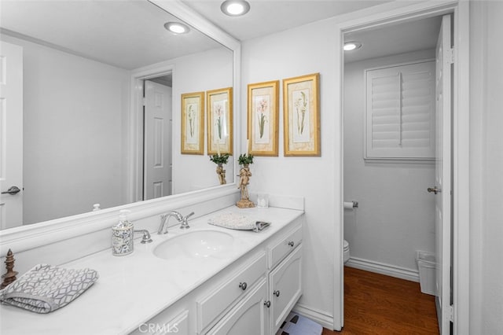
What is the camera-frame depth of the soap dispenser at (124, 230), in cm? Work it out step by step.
Edges: (122, 209), (122, 255)
Real size across the view ≈ 20.0 cm
Apparent size = 255 - 209 = 46 px
Focal length ≈ 250 px
Depth = focal length * real size / apparent size = 250 * 20.0 / 46 = 108.7 cm
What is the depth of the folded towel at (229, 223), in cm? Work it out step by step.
Edges: (208, 220), (256, 225)
Real size across the view ≈ 29.8 cm
Apparent size = sqrt((256 - 208)^2 + (225 - 220)^2) = 48 px
Depth = focal length * real size / apparent size = 250 * 29.8 / 48 = 155.2 cm
